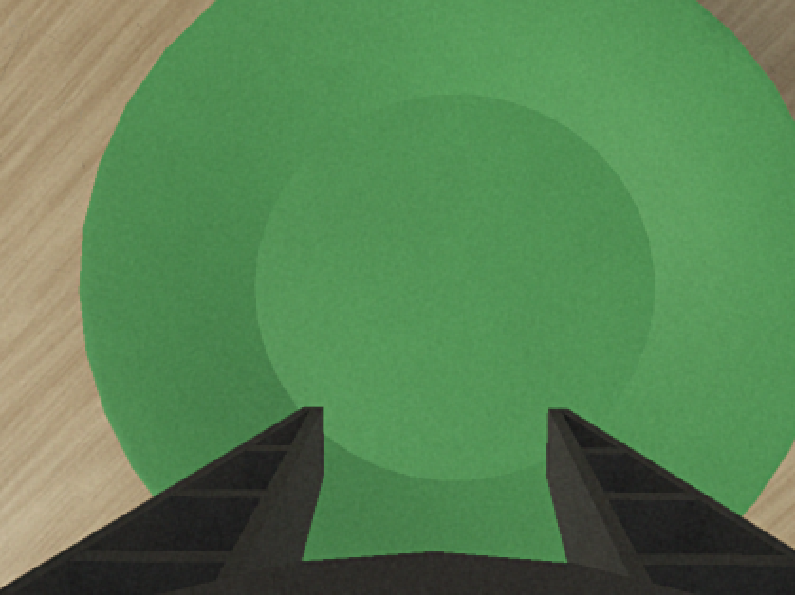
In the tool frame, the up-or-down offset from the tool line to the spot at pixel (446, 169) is 0.04 m up.
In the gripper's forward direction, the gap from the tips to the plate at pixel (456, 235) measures 0.09 m.
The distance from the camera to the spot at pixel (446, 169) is 0.23 m.
